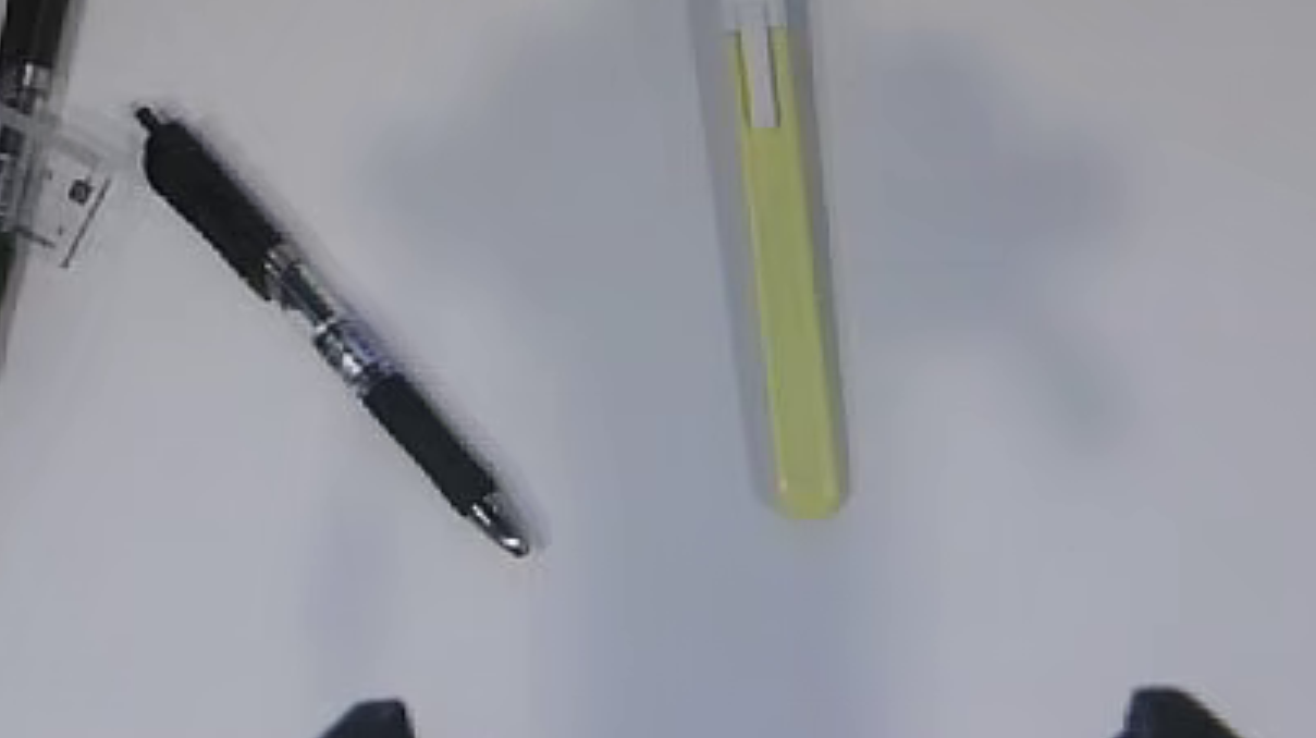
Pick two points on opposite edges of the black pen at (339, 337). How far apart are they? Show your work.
Physical span ~ 13.8 cm
Endpoints: (145, 130), (524, 535)
Apparent span = sqrt((524 - 145)**2 + (535 - 130)**2) = 555 px
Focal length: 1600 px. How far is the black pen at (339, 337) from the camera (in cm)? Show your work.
Distance = focal length * physical span / apparent span = 1600 * 13.8 / 555 = 39.8 cm
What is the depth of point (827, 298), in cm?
38.2
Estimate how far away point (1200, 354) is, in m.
0.370
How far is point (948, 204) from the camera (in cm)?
38.0
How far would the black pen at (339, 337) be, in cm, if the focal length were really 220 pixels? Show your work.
Distance = focal length * physical span / apparent span = 220 * 13.8 / 555 = 5.5 cm
